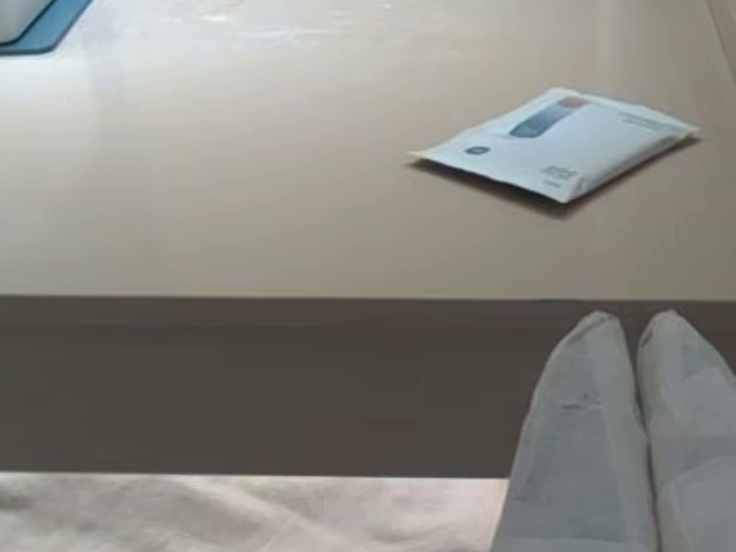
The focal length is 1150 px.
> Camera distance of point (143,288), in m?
0.506 metres
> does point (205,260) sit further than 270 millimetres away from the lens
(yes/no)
yes
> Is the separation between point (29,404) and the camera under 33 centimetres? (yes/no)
no
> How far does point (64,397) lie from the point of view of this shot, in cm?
53.5 centimetres
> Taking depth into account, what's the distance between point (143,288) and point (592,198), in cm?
21.1 centimetres
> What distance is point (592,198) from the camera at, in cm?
55.3 centimetres
